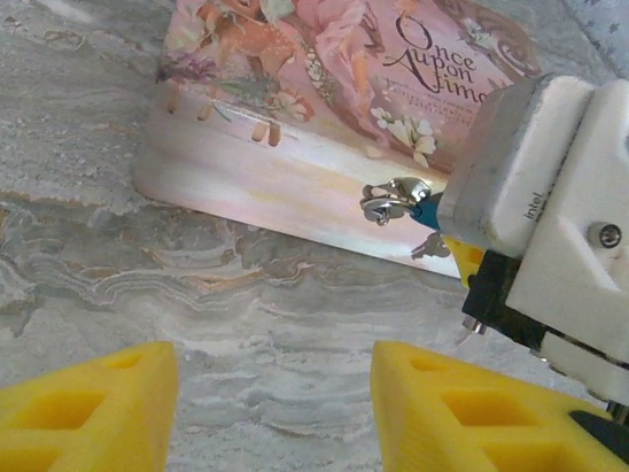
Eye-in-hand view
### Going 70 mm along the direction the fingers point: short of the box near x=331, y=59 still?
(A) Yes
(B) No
A

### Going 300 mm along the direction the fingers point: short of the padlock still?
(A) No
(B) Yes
A

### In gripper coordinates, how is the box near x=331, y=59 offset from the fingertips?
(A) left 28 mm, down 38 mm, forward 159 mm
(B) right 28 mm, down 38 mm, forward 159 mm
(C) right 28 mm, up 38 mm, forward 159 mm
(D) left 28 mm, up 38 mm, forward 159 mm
C

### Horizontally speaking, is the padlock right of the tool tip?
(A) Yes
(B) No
A

